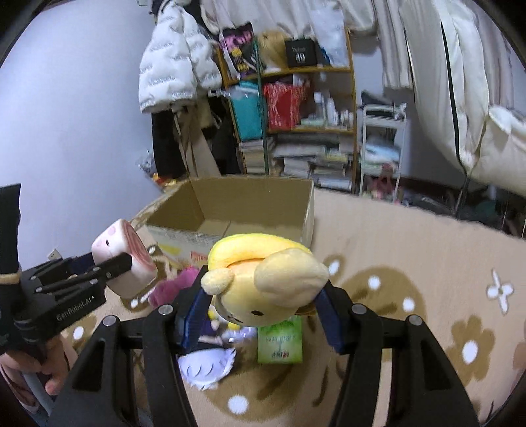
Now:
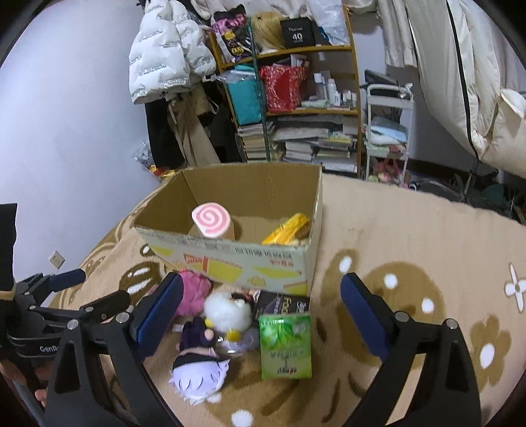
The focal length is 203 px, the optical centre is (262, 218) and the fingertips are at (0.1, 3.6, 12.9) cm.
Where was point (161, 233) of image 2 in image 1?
[173, 232]
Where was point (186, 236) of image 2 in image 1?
[197, 234]
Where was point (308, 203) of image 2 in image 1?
[300, 214]
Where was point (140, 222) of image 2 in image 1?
[152, 222]
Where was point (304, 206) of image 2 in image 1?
[296, 216]
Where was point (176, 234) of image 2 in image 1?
[187, 232]
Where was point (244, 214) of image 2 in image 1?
[244, 222]
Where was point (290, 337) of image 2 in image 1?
[284, 323]
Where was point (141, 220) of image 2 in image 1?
[153, 221]
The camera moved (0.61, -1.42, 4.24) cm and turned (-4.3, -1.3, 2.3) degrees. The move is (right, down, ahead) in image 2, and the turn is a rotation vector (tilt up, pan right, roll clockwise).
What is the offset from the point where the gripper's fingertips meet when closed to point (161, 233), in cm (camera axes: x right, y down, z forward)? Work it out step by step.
Match in image 1: (173, 232)
Lens distortion: too large to triangulate
Depth ≈ 22.4 cm
Right of the camera ≈ -12.2 cm
Down from the camera ≈ 1.9 cm
Offset = (right, down, depth) - fingertips = (-12.2, 1.9, 22.4) - (0.1, 3.6, 12.9) = (-12.3, -1.7, 9.5) cm
Between the fingers? no
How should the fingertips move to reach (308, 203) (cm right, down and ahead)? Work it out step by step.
Match in image 1: (300, 214)
Lens distortion: small
Corrected for the turn = (300, 214) rotated by (4.3, 1.3, -2.3) degrees = (304, 197)
Shift in y = 197 - 203 = -6 px, too small to triangulate
Depth ≈ 30.8 cm
Right of the camera ≈ 7.2 cm
Down from the camera ≈ -2.2 cm
Offset = (right, down, depth) - fingertips = (7.2, -2.2, 30.8) - (0.1, 3.6, 12.9) = (7.1, -5.8, 17.9) cm
Between the fingers? no
